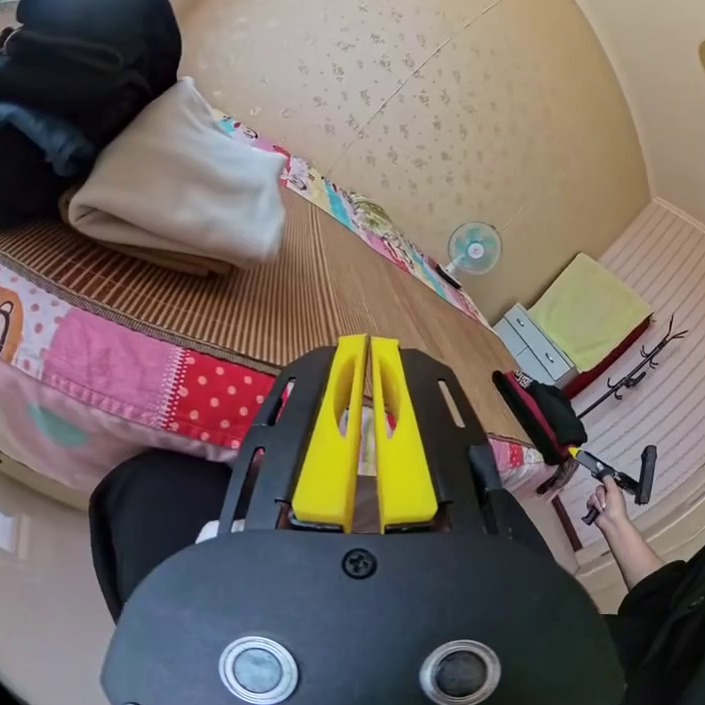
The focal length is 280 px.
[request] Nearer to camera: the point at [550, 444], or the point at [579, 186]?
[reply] the point at [550, 444]
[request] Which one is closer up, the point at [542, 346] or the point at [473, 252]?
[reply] the point at [473, 252]
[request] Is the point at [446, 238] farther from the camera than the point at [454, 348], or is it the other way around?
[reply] the point at [446, 238]
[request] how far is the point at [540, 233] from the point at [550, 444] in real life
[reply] 2.13 m
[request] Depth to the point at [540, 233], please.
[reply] 2.06 m
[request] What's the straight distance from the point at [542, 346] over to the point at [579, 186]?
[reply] 1.55 m
